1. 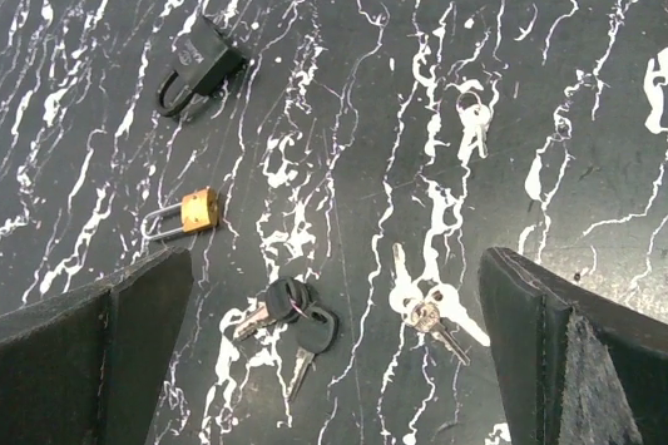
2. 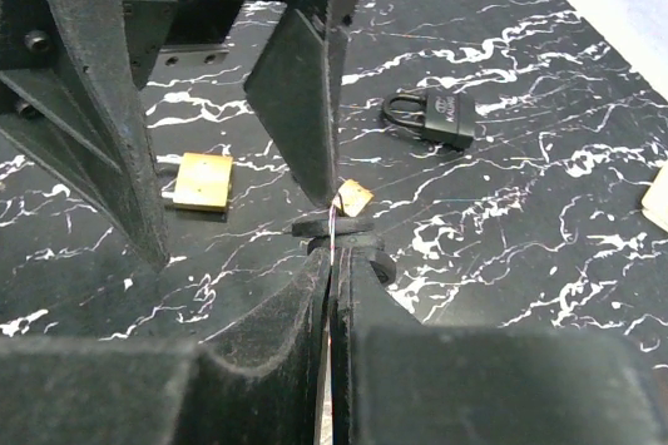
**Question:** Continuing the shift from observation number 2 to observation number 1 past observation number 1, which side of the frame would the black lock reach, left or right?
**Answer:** left

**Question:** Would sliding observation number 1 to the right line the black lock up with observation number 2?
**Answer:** yes

